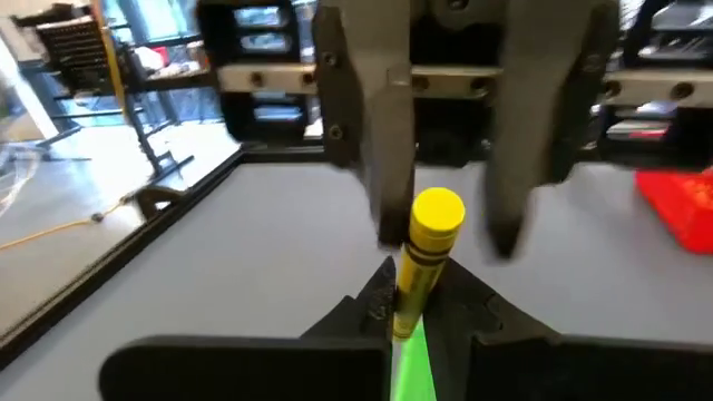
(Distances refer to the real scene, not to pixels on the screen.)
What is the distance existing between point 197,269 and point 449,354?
0.38 metres

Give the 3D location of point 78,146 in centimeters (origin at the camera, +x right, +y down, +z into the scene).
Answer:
(-283.3, -58.2, 359.3)

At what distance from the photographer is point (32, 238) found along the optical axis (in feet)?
7.43

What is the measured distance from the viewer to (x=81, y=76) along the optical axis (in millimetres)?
1970

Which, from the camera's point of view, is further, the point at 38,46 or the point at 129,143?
the point at 129,143

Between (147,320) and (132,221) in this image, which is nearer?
(147,320)

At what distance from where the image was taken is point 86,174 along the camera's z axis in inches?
121.92

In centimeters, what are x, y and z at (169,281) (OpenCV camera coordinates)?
(-19.9, 8.0, 37.5)

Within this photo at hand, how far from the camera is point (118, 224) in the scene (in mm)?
2270

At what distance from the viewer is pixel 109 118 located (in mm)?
3597

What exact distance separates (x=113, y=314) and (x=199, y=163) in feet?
9.34

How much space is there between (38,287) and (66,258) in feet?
0.75

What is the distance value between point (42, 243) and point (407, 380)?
2837 millimetres

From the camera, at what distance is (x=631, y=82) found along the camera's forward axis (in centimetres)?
11.1

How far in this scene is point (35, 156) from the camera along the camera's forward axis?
138.97 inches

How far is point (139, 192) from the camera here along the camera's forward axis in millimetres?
498

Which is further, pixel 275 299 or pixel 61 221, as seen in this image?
pixel 61 221
